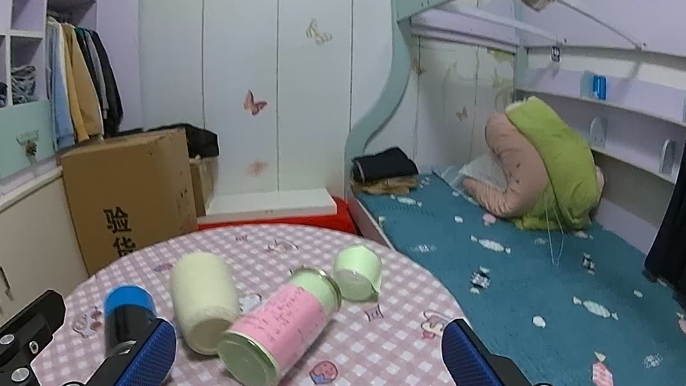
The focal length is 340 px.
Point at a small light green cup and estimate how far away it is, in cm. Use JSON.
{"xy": [358, 266], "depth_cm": 40.5}
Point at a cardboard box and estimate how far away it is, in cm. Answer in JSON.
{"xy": [203, 170], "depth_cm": 156.7}
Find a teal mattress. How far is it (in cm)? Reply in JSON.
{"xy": [570, 306], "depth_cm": 75.4}
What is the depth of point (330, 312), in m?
0.35
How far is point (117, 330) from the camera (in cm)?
27.2
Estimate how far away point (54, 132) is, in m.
1.03
